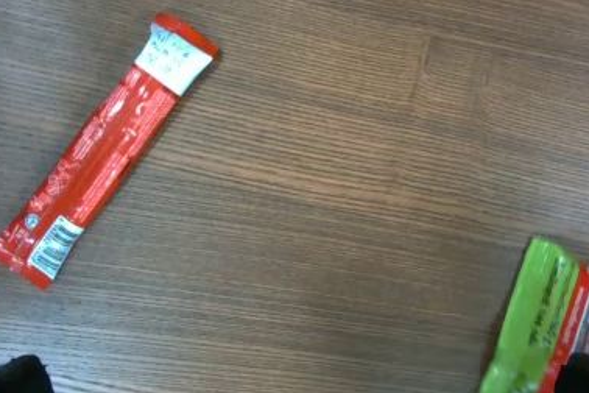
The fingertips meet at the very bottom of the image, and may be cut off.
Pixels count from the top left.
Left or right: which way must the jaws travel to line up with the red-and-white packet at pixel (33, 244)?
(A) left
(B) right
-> A
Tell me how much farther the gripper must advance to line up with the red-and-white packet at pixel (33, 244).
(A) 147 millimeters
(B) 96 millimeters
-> A
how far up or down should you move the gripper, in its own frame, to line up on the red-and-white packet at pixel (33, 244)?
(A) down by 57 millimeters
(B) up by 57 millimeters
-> A
